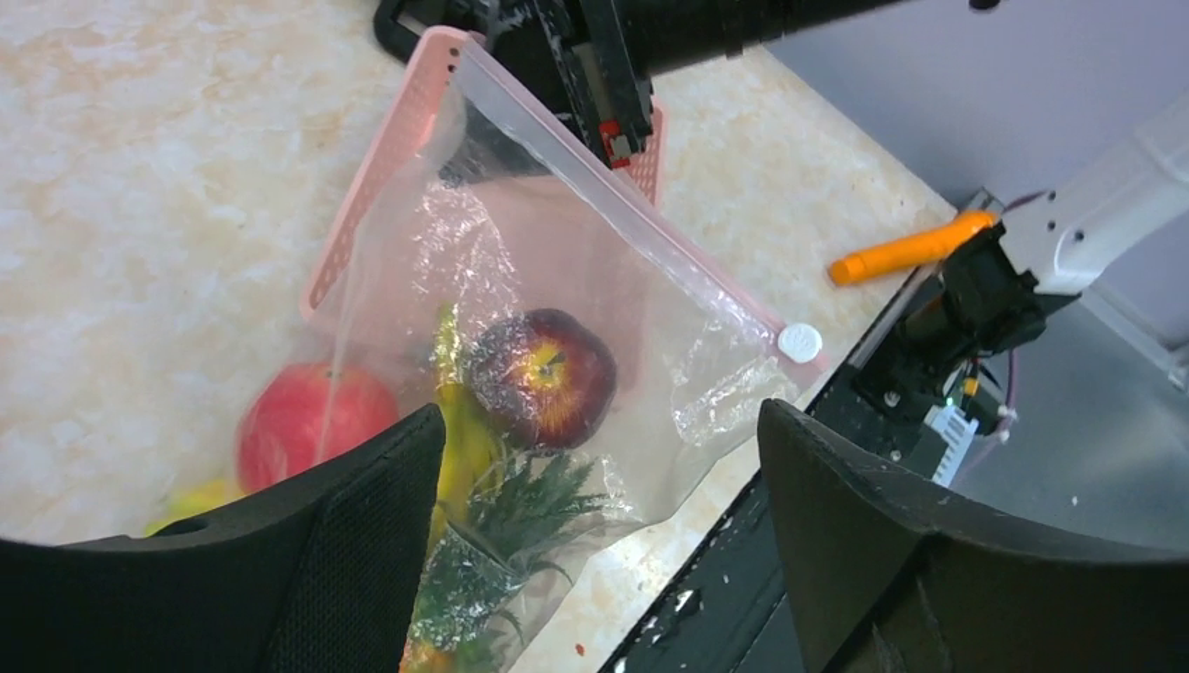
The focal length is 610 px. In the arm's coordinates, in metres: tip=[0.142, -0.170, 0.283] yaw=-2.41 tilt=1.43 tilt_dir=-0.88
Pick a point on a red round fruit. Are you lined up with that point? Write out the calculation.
Red round fruit: at (543, 363)
Where the gripper would land if it went straight down: (530, 526)
Gap right in the image ≈ -0.005 m (measured in the arm's xy plane; from this camera angle, the point appears right of the landing spot)
Gap up in the image ≈ 0.049 m
Image right, in the arm's axes = (cos(yaw), sin(yaw)) = (cos(-2.41), sin(-2.41)) = (-0.744, -0.668)
Image up, in the arm's axes = (-sin(yaw), cos(yaw)) = (0.668, -0.744)
Move = gap right × image right + gap up × image up = -0.005 × (-0.744, -0.668) + 0.049 × (0.668, -0.744) = (0.036, -0.033) m
New position = tip + move = (0.142, -0.170) + (0.036, -0.033) = (0.178, -0.203) m
Length of the move = √(0.036² + (-0.033)²) = 0.049 m
Lined up (within 0.02 m)? 0.049 ≥ 0.02, so no
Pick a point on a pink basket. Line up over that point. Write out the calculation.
Pink basket: at (418, 87)
Where the gripper would land if it went straight down: (530, 526)
Gap right in the image ≈ -0.099 m
Gap up in the image ≈ 0.361 m
Image right, in the arm's axes = (cos(yaw), sin(yaw)) = (cos(-2.41), sin(-2.41)) = (-0.744, -0.668)
Image up, in the arm's axes = (-sin(yaw), cos(yaw)) = (0.668, -0.744)
Move = gap right × image right + gap up × image up = -0.099 × (-0.744, -0.668) + 0.361 × (0.668, -0.744) = (0.315, -0.202) m
New position = tip + move = (0.142, -0.170) + (0.315, -0.202) = (0.457, -0.372) m
Length of the move = √(0.315² + (-0.202)²) = 0.374 m
Lined up to begin with (within 0.02 m)? 0.374 ≥ 0.02, so no
